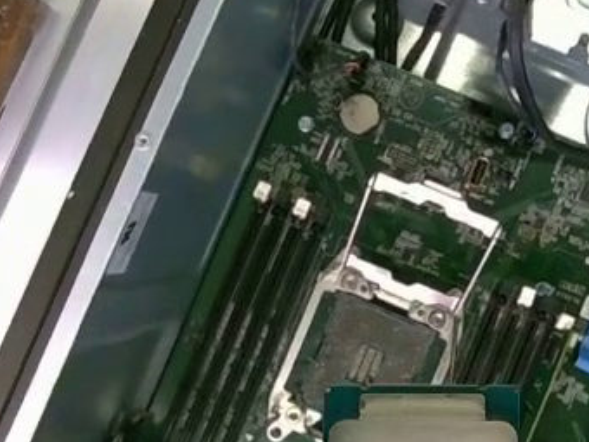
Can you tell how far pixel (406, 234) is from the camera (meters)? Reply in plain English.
Close to 0.338 metres.
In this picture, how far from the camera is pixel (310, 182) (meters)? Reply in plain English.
I'd estimate 0.347 metres.
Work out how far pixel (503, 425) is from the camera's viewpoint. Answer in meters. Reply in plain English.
The camera is 0.149 metres from pixel (503, 425).
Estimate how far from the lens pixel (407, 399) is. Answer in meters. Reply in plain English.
The depth is 0.156 metres.
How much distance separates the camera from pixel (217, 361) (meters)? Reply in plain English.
Pixel (217, 361) sits about 0.344 metres away.
